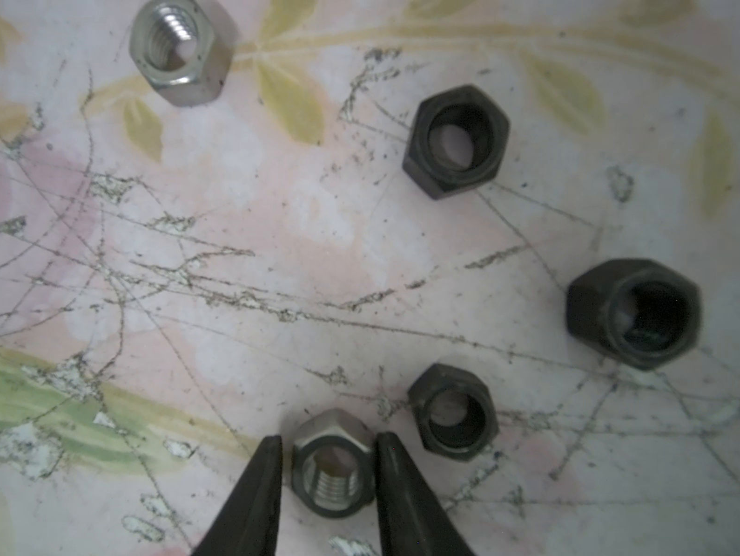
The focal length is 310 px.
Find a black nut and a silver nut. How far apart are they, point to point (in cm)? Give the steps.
Black nut: at (632, 304), depth ~ 8.9 cm
Silver nut: at (173, 30), depth ~ 9.0 cm
Offset in the image plane ~ 15.0 cm
Depth offset = 9.0 - 8.9 = 0.1 cm
Distance = sqrt(offset in the image plane**2 + depth offset**2) = sqrt(15.0**2 + 0.1**2) = 15.0 cm
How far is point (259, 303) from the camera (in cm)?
9.9
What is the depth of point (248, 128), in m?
0.098
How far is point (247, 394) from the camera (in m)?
0.100
